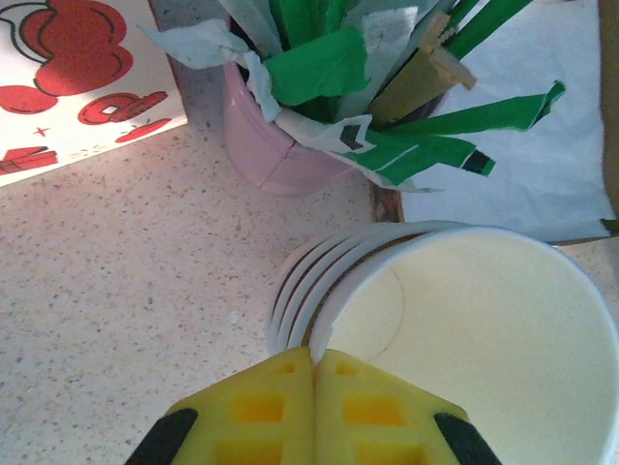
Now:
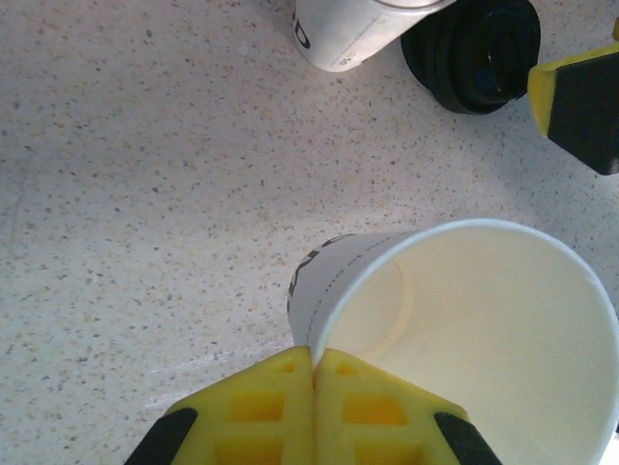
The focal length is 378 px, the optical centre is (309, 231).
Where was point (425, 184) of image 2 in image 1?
hidden
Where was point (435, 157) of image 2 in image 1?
hidden
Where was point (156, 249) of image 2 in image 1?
out of view
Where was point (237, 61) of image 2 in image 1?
[225, 328]
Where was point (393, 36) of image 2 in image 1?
hidden
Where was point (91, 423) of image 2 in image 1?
out of view
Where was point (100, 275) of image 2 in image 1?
out of view
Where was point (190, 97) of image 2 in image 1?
[176, 359]
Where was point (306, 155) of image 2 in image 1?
hidden
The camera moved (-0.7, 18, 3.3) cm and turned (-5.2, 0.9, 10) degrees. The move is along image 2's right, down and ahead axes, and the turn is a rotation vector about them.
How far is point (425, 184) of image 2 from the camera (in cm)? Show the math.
Same point in image 1: hidden, so can't triangulate
Estimated depth ≈ 30.3 cm
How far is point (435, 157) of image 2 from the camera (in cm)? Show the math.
Same point in image 1: hidden, so can't triangulate
Estimated depth ≈ 30.5 cm
